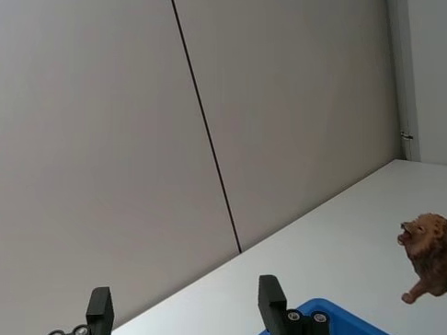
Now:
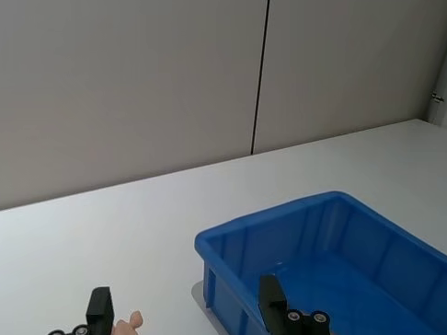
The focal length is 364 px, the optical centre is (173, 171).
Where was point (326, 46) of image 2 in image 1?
[276, 131]
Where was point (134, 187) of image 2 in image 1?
[129, 329]
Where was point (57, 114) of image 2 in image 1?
[35, 285]
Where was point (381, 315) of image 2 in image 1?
out of view
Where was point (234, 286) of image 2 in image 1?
out of view
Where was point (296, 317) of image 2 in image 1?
on the gripper
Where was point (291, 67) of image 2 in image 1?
[249, 161]
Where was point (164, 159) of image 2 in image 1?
[153, 288]
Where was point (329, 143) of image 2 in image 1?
[315, 214]
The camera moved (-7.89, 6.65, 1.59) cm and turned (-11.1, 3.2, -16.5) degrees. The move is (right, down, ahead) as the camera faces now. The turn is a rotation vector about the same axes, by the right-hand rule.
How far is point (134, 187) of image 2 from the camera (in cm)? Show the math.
Match in image 1: (129, 329)
Lens distortion: small
Corrected for the turn = (129, 329) rotated by (11.1, -3.2, 16.5) degrees = (80, 232)
Disparity in x = 80 - 134 = -54 px
Pixels from centre = 80 - 173 = -93 px
Depth = (focal length * move right - pixels from centre * move ahead) / disparity = (364 * (-7.89) - (-93) * 1.59) / (-54) = (-2871.96 - (-147.87)) / (-54) = -2724.09 / (-54) = 50.4 cm
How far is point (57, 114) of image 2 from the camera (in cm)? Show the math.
Match in image 1: (35, 285)
Lens distortion: small
Corrected for the turn = (35, 285) rotated by (11.1, -3.2, 16.5) degrees = (-1, 168)
Disparity in x = -1 - 57 = -58 px
Pixels from centre = -1 - 173 = -174 px
Depth = (focal length * move right - pixels from centre * move ahead) / disparity = (364 * (-7.89) - (-174) * 1.59) / (-58) = (-2871.96 - (-276.66)) / (-58) = -2595.3 / (-58) = 44.7 cm
